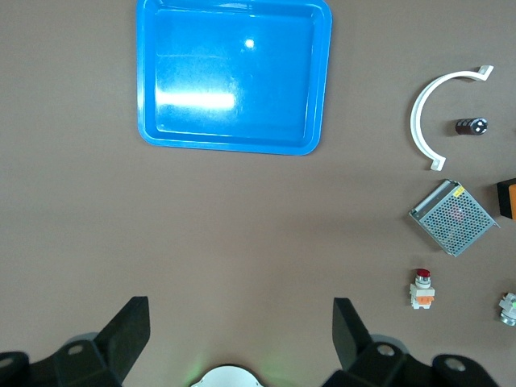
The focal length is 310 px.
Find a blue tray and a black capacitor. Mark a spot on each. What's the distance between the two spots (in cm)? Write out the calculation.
Blue tray: pixel (231, 72), depth ≈ 57.1 cm
Black capacitor: pixel (476, 126), depth ≈ 54.2 cm
Gap across the image ≈ 44.3 cm
Depth gap = 57.1 - 54.2 = 2.9 cm
Distance = √(gap across the image² + depth gap²) = √(44.3² + 2.9²) = 44.4 cm
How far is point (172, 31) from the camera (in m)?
0.556
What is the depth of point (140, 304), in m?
0.141
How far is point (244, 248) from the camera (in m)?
0.641
